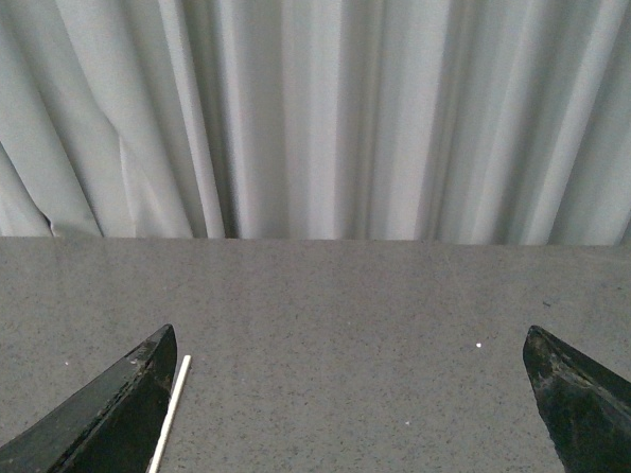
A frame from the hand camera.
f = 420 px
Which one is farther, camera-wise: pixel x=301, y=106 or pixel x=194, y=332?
Pixel x=301, y=106
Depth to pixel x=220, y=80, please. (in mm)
596 millimeters
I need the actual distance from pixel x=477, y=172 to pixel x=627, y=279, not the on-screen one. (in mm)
259 millimeters
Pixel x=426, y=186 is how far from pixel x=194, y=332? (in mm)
406 millimeters
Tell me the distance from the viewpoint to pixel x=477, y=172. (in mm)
654 millimeters
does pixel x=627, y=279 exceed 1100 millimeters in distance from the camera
No
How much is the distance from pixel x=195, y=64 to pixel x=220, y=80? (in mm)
38 millimeters
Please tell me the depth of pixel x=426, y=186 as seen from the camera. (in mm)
663 millimeters
